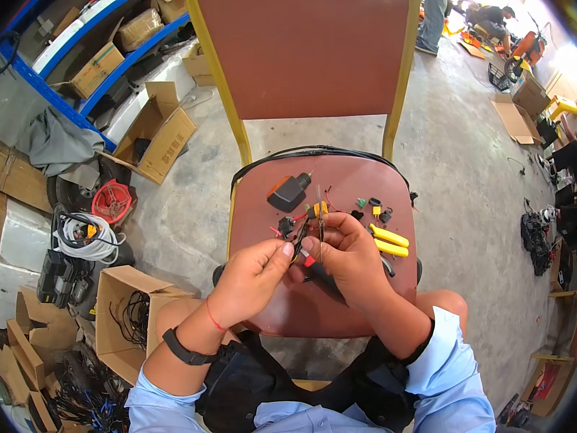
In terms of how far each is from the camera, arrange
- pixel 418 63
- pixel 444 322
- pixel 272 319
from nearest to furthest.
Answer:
pixel 444 322, pixel 272 319, pixel 418 63

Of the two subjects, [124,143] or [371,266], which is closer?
[371,266]

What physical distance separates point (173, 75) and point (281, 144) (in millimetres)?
870

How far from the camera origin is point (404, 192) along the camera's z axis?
435 mm

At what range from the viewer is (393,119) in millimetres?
425

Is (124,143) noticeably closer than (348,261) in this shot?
No

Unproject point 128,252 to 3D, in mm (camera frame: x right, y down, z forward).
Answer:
(-737, 163, 821)

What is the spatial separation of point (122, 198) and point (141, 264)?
0.410 meters

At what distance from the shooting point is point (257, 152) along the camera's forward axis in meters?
0.999

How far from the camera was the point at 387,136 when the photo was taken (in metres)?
0.471

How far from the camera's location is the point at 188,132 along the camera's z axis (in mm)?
1067

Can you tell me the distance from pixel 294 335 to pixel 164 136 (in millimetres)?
1045

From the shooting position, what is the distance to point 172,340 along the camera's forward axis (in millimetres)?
230

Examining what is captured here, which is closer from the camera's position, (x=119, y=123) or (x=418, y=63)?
(x=119, y=123)

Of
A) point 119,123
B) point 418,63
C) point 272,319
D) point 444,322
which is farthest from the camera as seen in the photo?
point 418,63

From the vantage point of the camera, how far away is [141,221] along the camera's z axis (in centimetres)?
100.0

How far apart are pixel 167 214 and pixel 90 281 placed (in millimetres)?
520

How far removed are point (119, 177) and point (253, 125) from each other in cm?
82.5

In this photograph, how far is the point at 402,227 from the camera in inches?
16.07

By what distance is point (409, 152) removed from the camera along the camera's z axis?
94.5 centimetres

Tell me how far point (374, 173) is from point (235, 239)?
329 millimetres

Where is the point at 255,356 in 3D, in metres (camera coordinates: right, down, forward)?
(-0.067, 0.289, 0.388)

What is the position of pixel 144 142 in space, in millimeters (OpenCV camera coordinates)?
(-851, -446, 1055)
